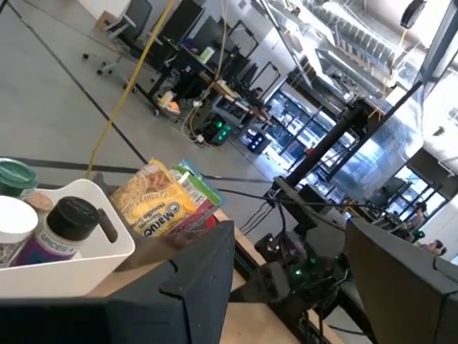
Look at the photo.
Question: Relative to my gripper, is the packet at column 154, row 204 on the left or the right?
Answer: left

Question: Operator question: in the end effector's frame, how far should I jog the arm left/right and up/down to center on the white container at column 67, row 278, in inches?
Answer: 8.4 inches left, 6.2 inches down

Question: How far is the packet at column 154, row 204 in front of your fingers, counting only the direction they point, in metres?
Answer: 0.353 metres

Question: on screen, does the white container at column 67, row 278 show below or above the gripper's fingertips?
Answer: below

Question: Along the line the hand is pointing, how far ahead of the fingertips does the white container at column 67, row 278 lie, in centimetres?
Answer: 17.0 centimetres

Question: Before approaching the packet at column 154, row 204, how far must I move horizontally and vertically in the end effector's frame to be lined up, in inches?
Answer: 7.1 inches left, 6.2 inches down

